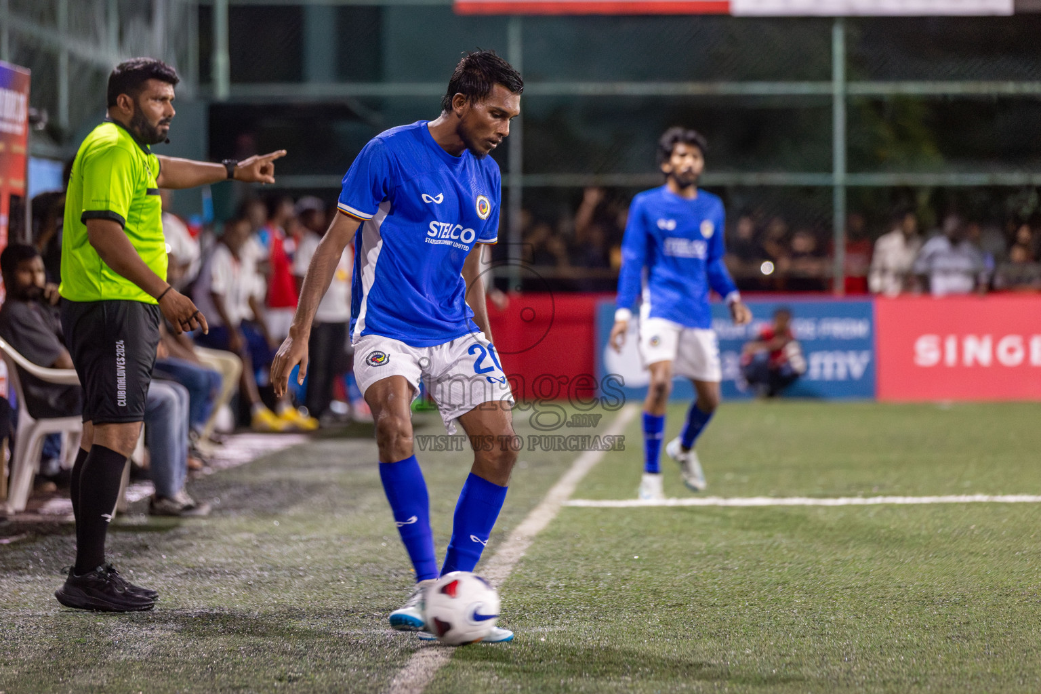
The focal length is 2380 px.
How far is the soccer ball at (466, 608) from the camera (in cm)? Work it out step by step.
Opposite edges: (425, 608), (500, 608)
Actual span ≈ 23.3 cm
Apparent span = 500 − 425 = 75 px
Distance from the camera = focal length × actual span / apparent span = 2380 × 23.3 / 75 = 739.4 cm
